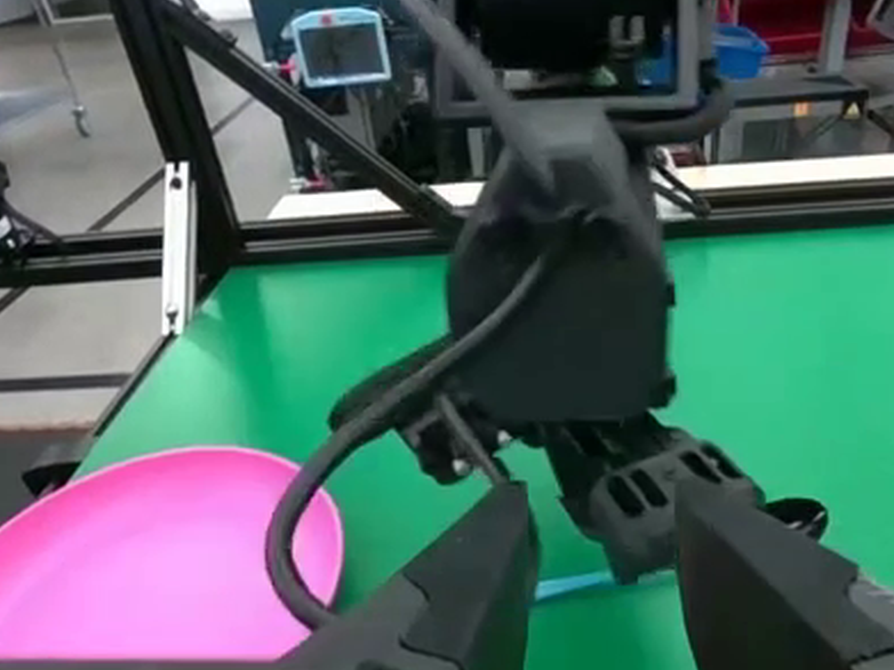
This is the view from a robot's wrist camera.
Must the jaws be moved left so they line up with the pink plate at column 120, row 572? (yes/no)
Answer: yes
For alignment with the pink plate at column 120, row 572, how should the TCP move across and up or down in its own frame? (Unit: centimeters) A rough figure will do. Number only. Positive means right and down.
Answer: [-23, 17]
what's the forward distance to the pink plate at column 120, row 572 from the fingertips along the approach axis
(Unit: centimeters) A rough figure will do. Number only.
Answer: 23
